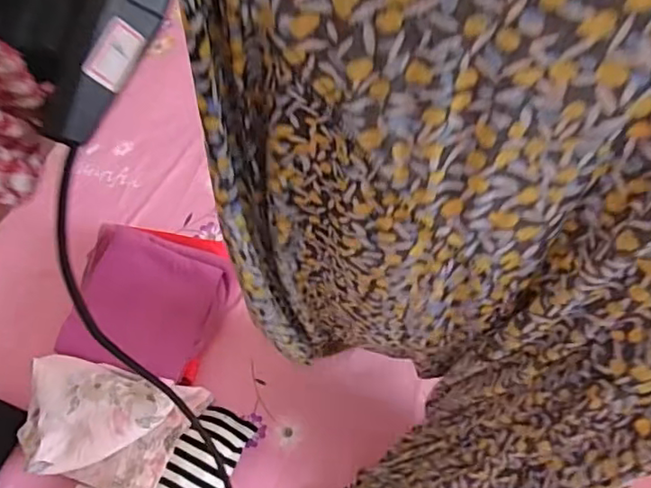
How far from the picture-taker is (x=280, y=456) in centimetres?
81.7

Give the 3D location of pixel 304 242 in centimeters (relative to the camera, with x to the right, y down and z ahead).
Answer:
(-2.0, -0.2, 56.2)

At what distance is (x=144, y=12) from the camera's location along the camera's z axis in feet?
0.732

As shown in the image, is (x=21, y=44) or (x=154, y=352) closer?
(x=21, y=44)

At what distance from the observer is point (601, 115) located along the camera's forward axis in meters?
0.346

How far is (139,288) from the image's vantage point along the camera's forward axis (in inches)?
34.68

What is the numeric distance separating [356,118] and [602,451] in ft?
1.300

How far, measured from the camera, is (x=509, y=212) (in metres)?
0.427

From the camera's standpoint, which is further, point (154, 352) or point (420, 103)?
point (154, 352)

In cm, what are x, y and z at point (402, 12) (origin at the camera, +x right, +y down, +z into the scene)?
(3.9, -11.9, 31.3)

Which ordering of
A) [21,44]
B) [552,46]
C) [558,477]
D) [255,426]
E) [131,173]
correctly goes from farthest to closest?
[131,173]
[255,426]
[558,477]
[552,46]
[21,44]

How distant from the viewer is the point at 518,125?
0.361 metres

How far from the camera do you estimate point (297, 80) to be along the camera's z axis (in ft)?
1.225

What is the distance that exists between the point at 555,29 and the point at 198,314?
693mm

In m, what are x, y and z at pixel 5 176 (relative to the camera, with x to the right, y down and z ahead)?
(-0.121, -0.025, 0.225)

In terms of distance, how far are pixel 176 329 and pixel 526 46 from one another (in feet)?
2.266

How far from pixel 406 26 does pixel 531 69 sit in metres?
0.070

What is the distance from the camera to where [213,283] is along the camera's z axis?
914mm

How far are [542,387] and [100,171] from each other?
81.3 cm

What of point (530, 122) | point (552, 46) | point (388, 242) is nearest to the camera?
point (552, 46)

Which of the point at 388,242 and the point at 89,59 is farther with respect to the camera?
the point at 388,242

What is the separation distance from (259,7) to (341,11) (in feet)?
0.169

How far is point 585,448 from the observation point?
58.5cm
